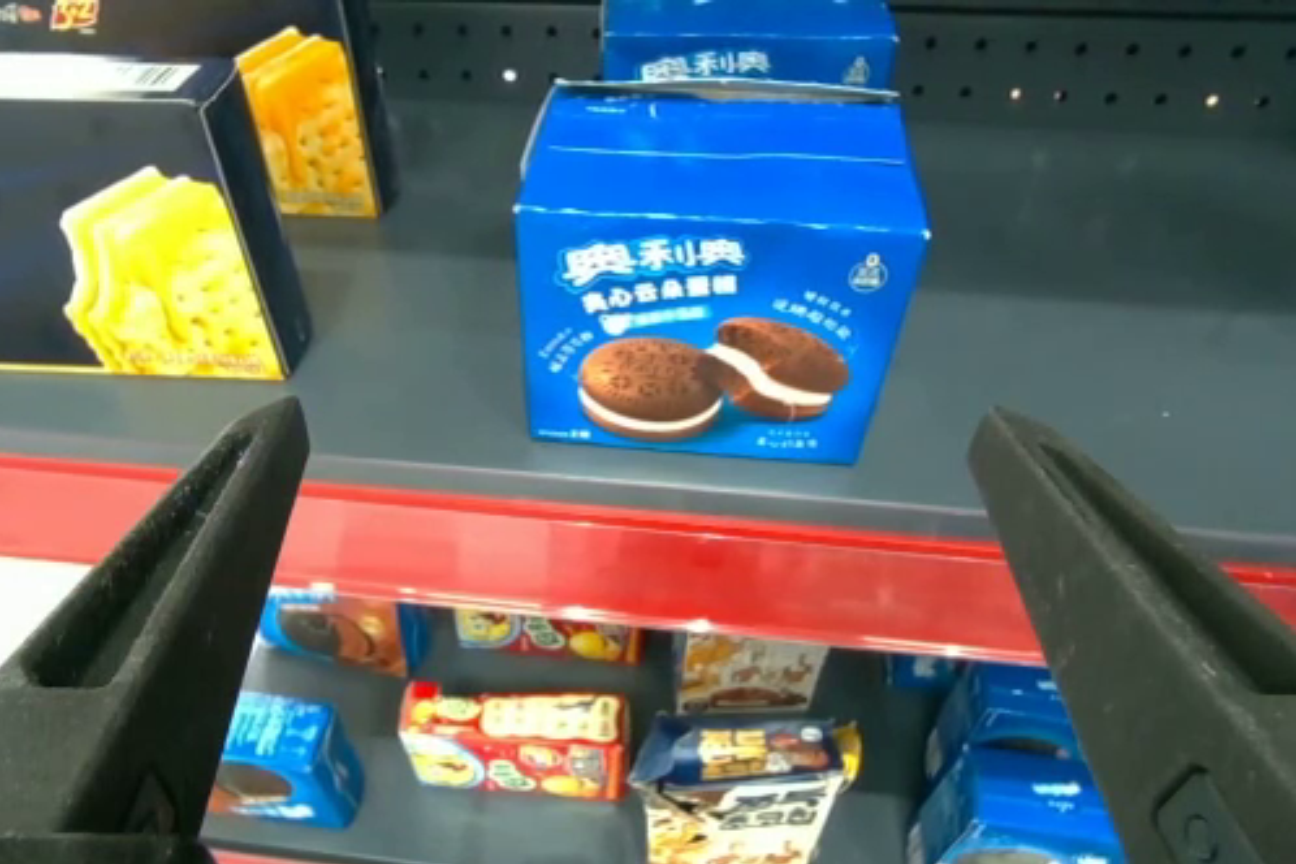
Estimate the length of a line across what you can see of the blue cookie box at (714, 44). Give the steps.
Physical size ≈ 9.3 cm
Edge pixels: (602, 44), (896, 44)
Apparent size = 896 − 602 = 294 px
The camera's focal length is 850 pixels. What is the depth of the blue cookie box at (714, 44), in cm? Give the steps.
Distance from the camera = focal length × physical size ÷ apparent size = 850 × 9.3 ÷ 294 = 26.9 cm
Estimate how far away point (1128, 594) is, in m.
0.091
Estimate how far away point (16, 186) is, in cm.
24.5
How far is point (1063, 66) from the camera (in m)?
0.396
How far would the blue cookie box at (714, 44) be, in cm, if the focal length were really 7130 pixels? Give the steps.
Distance from the camera = focal length × physical size ÷ apparent size = 7130 × 9.3 ÷ 294 = 225.5 cm
